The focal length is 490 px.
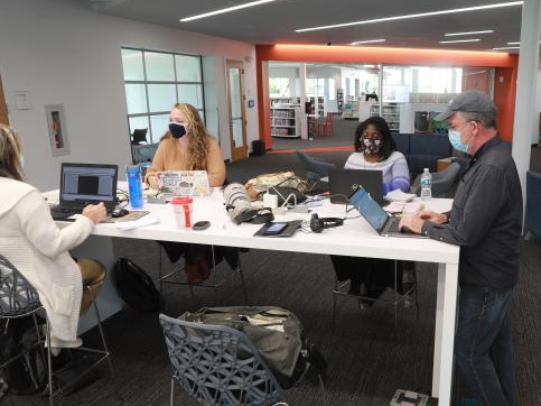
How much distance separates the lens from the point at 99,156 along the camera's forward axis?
28.4 feet

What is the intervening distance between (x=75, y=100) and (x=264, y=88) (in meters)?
7.07

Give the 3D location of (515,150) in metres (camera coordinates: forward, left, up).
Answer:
(6.02, -3.23, 0.70)

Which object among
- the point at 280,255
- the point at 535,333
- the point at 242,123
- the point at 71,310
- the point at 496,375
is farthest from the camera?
the point at 242,123

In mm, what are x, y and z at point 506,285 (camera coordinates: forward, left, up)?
(2079, -1086, -378)

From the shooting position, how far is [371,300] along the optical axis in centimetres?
375

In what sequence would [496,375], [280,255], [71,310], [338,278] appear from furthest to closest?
[280,255] → [338,278] → [71,310] → [496,375]

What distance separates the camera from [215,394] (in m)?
1.83

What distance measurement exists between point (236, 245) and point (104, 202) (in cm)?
111

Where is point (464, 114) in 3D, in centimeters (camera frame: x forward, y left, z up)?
(211, -88, 40)

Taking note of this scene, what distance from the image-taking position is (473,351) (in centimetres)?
218

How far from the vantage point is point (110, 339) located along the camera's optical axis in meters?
3.80

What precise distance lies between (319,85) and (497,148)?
23564 mm

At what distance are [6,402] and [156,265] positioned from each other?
2.33 metres

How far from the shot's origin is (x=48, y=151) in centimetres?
761

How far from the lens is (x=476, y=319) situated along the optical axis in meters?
2.13

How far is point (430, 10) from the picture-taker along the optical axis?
302 inches

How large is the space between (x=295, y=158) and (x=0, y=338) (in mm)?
10454

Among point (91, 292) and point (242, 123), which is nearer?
point (91, 292)

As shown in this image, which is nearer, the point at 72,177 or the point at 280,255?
the point at 72,177

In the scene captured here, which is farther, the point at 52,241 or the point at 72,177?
the point at 72,177

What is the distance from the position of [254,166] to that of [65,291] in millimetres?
9322

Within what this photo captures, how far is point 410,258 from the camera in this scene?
2.23 meters
